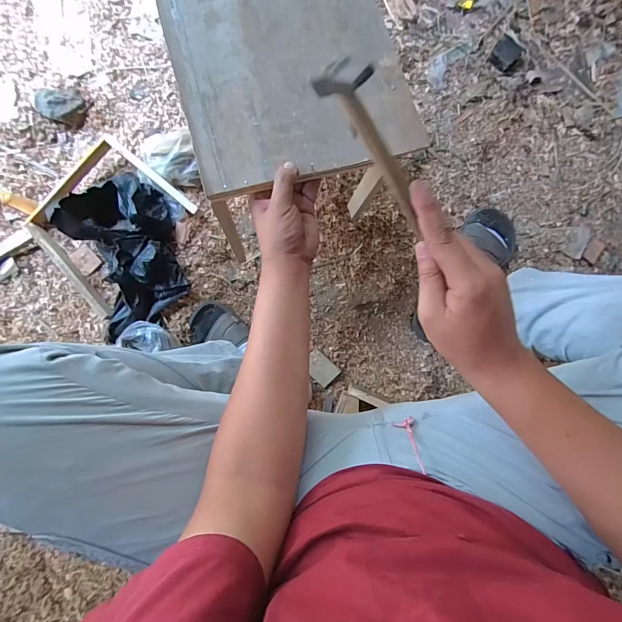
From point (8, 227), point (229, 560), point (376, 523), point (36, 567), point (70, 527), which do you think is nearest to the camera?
point (229, 560)

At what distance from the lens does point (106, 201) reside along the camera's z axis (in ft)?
2.323

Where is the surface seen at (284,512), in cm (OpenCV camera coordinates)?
(-2.3, 17.8, 32.0)

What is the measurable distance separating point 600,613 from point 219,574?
0.217 metres

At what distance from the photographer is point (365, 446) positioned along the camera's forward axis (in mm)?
402

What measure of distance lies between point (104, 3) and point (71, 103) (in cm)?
25.6

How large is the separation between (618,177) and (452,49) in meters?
0.447

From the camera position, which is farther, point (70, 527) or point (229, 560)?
point (70, 527)

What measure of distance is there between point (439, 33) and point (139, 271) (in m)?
0.811

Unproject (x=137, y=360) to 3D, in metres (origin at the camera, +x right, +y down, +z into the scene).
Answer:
(-0.213, 0.061, 0.445)

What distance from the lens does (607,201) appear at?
765mm

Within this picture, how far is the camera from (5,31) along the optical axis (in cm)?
80.8

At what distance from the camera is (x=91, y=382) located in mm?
356

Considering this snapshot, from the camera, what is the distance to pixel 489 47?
798 mm

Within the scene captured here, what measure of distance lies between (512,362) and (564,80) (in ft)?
2.708

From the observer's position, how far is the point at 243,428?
34.6 centimetres

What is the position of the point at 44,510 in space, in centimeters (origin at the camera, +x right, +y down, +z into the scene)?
(-23.0, 17.2, 31.3)

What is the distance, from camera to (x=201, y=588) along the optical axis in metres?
0.224

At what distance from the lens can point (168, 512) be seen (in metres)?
0.354

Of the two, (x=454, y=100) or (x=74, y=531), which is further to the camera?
(x=454, y=100)

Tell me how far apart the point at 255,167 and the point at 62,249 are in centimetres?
56.6

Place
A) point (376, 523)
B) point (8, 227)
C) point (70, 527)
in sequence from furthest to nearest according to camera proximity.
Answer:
point (8, 227), point (70, 527), point (376, 523)

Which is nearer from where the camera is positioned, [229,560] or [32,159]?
[229,560]
